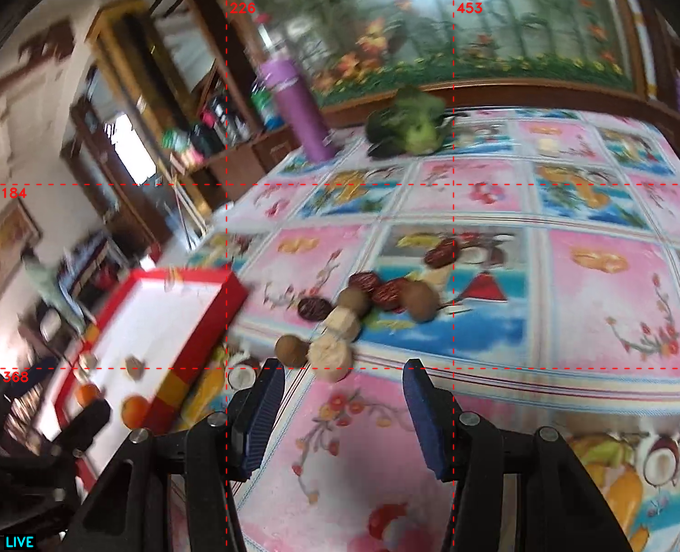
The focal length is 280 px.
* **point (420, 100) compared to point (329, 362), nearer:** point (329, 362)
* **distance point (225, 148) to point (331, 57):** 88 cm
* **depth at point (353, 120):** 121 cm
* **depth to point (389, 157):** 40 cm
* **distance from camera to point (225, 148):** 157 cm
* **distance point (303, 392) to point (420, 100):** 39 cm
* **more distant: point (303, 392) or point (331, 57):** point (331, 57)
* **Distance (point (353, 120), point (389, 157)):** 99 cm
